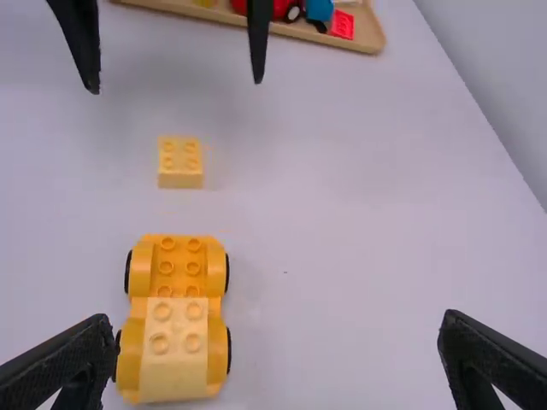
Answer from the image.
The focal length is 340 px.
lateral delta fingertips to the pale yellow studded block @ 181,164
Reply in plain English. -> Taken left-right from the claw, the pale yellow studded block @ 181,164 is located 7.0cm to the left.
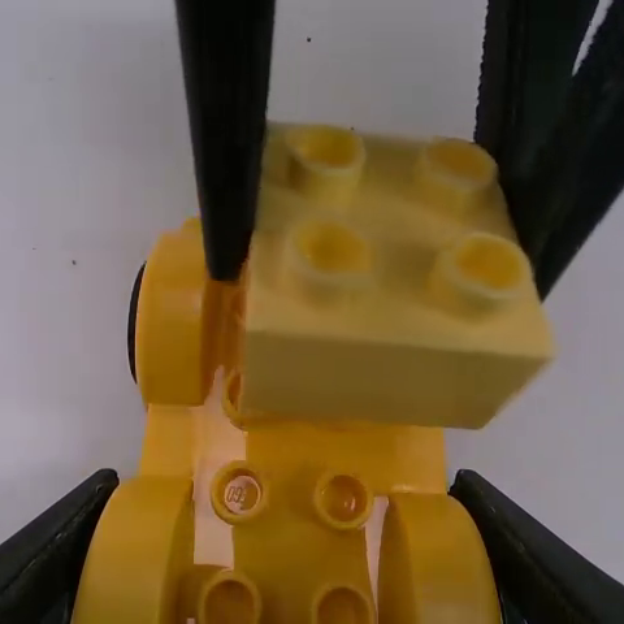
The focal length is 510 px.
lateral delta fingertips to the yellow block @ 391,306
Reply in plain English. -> Taken left-right from the claw, the yellow block @ 391,306 is located 1.2cm to the right.
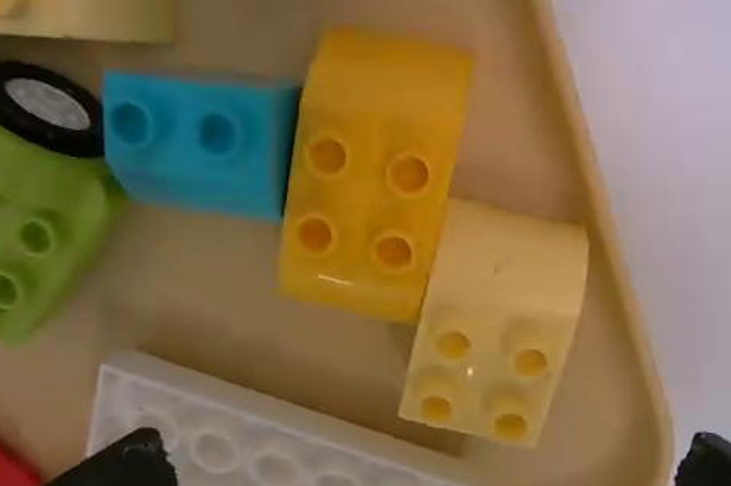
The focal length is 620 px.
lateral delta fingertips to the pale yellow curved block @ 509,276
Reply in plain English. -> Taken left-right from the claw, the pale yellow curved block @ 509,276 is located 1.8cm to the right.
